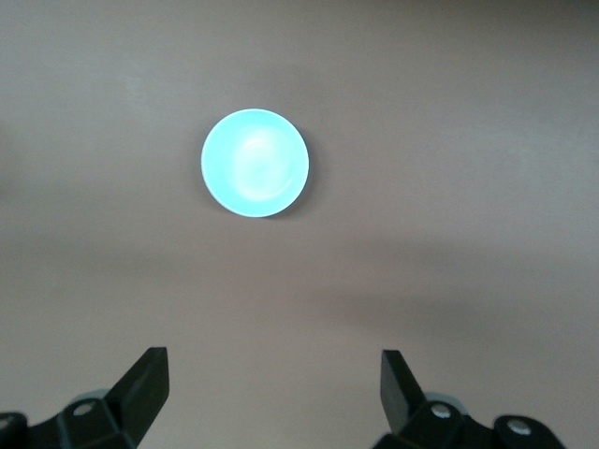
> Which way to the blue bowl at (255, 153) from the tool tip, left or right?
left
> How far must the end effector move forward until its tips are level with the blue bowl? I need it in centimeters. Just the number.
28.9
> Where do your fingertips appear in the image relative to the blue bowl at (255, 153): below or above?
below
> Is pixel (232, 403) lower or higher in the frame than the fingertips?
lower
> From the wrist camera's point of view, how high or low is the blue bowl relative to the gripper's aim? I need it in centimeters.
11.4 up
